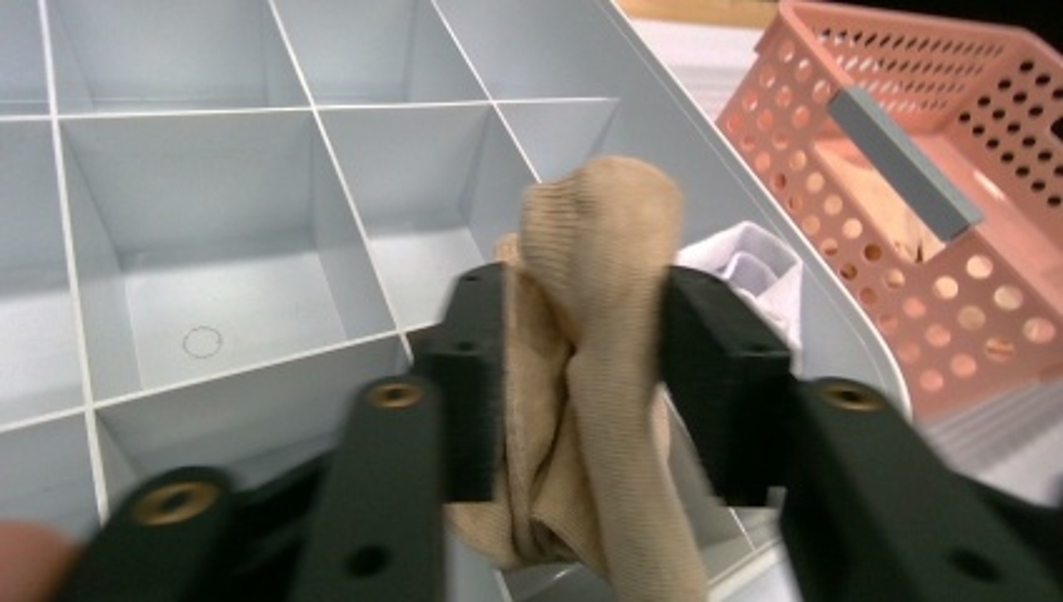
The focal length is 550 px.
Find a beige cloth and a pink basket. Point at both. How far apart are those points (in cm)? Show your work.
Beige cloth: pixel (585, 507), depth ≈ 9.6 cm
Pink basket: pixel (851, 106), depth ≈ 23.8 cm
Gap in the image plane ≈ 17.9 cm
Depth gap = 23.8 - 9.6 = 14.2 cm
Total distance = sqrt(gap in the image plane^2 + depth gap^2) = sqrt(17.9^2 + 14.2^2) = 22.8 cm
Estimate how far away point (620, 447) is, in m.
0.09
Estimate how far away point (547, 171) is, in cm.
23.8
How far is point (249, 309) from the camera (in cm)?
18.0
